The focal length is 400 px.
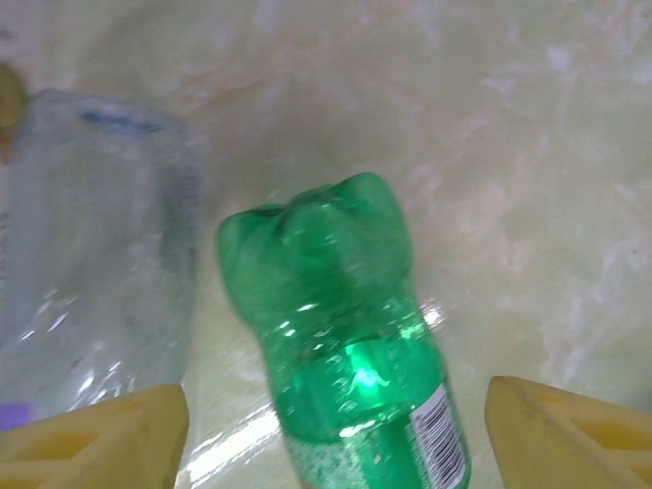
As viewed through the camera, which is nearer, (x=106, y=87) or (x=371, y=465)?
(x=371, y=465)

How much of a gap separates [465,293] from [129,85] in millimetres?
160

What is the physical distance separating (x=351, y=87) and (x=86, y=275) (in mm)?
129

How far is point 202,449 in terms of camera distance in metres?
0.170

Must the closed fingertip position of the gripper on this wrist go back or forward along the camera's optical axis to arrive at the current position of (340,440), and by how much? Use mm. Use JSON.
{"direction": "forward", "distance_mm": 20}

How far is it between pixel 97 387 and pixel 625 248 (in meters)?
0.237

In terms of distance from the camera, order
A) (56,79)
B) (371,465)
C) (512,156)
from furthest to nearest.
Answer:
(512,156) > (56,79) > (371,465)

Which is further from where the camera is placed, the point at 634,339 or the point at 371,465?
the point at 634,339

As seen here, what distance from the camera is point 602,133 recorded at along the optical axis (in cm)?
17.1

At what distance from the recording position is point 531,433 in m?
0.072

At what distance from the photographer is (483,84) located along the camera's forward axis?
6.40 inches

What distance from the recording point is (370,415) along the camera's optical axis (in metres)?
0.113

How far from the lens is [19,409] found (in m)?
0.160

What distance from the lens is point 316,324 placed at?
116mm

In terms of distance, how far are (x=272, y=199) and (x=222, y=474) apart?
122mm

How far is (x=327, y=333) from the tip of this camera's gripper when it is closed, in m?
0.026

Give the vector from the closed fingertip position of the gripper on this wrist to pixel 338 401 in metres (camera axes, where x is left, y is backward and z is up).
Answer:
(-0.001, -0.021, -0.009)

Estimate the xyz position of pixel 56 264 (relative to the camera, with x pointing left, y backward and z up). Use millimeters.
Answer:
(107, -154, -8)

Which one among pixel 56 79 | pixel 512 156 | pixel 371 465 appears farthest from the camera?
pixel 512 156

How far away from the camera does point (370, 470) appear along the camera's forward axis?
0.113 metres

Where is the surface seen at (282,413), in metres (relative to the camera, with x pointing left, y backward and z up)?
(0.015, -0.125, -0.053)

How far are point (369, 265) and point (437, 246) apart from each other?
0.200 ft

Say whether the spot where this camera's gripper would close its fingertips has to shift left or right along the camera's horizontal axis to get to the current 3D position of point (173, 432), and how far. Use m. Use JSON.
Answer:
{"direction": "left", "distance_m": 0.036}

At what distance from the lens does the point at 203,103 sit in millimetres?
152

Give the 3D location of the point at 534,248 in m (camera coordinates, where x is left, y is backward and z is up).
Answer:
(-0.091, -0.174, -0.001)

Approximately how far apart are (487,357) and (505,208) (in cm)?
6.7

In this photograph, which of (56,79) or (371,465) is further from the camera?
(56,79)
